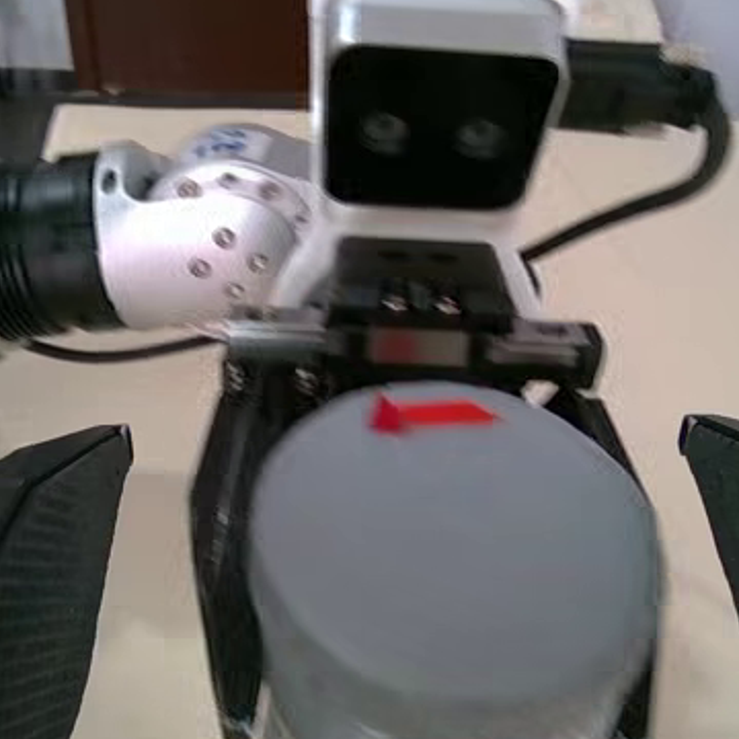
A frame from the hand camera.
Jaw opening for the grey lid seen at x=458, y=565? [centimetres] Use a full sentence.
The width of the grey lid seen at x=458, y=565 is 4.7 centimetres.
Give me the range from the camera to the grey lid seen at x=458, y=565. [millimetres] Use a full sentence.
Looking through the camera, the grey lid seen at x=458, y=565 is about 86 millimetres away.
